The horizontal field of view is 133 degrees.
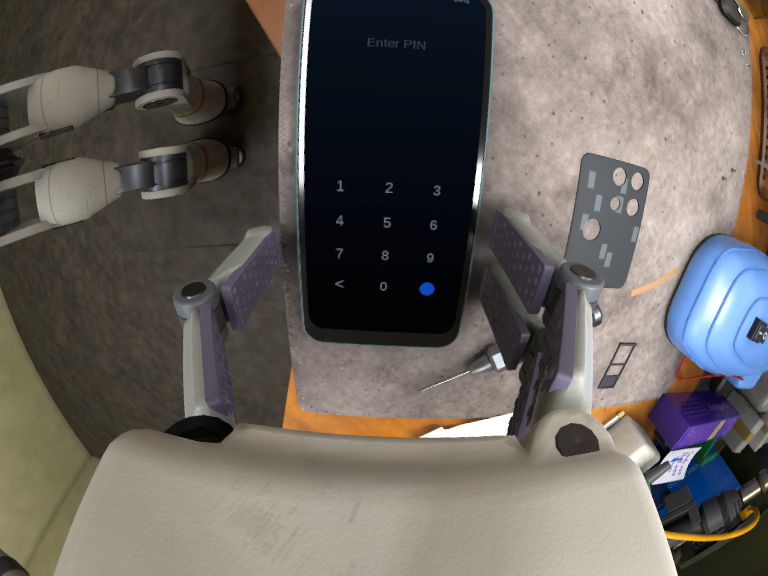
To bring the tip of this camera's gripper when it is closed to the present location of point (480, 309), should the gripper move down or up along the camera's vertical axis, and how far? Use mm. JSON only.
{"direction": "down", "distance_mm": 21}

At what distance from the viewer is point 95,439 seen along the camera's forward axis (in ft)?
4.955

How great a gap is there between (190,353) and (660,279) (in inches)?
9.07

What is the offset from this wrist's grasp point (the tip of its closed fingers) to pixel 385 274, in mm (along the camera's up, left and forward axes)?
(-5, -1, 12)

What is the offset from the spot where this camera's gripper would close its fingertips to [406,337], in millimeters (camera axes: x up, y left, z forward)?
(-34, -11, 26)

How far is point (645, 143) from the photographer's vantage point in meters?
0.119

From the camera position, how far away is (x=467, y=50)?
0.102m

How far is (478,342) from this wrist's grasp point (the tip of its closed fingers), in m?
0.074

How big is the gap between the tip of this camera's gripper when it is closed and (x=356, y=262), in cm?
1.5

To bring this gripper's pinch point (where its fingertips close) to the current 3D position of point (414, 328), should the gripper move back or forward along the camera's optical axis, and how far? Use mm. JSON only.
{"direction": "forward", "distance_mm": 24}

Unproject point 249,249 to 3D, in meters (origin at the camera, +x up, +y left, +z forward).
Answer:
(0.014, 0.049, 0.114)

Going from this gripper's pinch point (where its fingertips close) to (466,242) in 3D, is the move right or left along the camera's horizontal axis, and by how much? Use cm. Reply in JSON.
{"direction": "right", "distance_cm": 3.5}

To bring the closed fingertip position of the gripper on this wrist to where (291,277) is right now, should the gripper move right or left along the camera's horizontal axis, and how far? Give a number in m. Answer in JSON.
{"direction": "left", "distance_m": 0.044}

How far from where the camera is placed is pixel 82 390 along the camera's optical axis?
1292mm

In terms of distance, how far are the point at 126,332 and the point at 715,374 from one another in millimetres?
1644

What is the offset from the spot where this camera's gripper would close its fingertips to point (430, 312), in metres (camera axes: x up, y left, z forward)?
(-0.022, -0.022, 0.020)

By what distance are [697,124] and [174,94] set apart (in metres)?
0.645

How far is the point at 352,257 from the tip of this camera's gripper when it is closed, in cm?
1.6

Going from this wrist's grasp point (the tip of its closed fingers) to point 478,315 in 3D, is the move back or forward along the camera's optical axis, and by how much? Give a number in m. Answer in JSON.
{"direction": "forward", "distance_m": 0.031}

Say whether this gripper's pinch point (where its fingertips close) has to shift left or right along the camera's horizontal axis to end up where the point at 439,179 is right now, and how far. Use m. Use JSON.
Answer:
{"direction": "right", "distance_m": 0.022}
